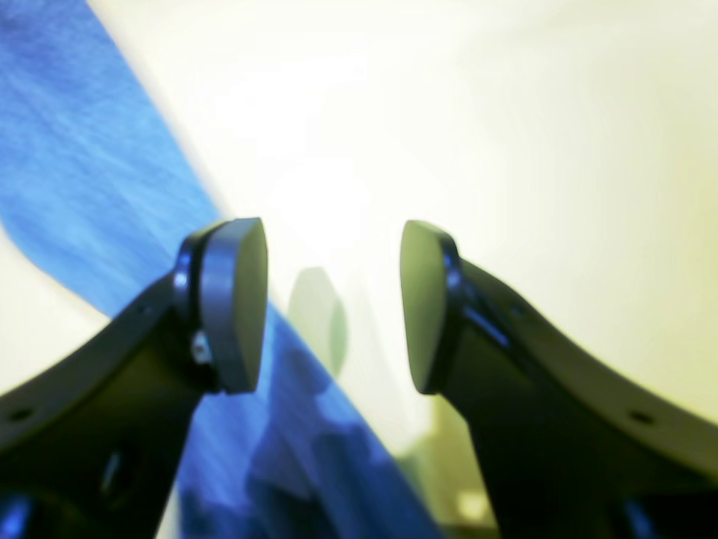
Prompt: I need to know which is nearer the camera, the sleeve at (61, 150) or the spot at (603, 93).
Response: spot at (603, 93)

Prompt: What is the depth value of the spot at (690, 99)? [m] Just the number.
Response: 0.147

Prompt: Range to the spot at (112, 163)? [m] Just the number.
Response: 0.186

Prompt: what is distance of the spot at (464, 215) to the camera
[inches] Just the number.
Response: 6.0

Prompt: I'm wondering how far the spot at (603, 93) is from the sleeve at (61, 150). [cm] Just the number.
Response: 23.7

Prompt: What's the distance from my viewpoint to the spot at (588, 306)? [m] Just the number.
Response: 0.139

